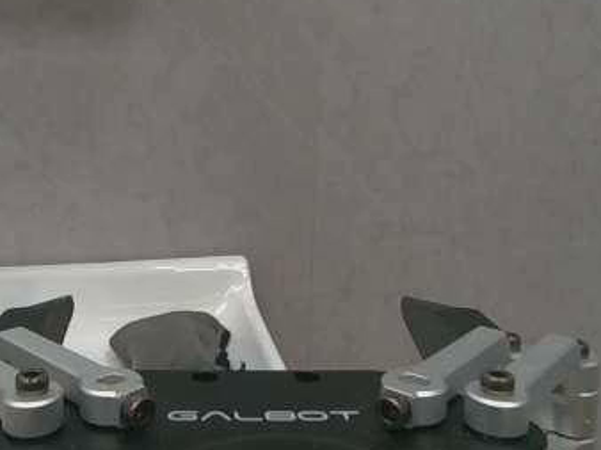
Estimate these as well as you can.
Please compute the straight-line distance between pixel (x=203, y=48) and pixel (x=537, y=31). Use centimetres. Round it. 37 cm.
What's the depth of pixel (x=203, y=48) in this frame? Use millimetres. 677 mm.
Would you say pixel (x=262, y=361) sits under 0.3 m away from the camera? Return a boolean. False
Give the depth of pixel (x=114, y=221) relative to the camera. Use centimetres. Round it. 71 cm.
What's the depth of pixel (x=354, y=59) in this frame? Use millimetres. 727 mm.
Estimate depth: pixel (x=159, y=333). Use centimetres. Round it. 63 cm.
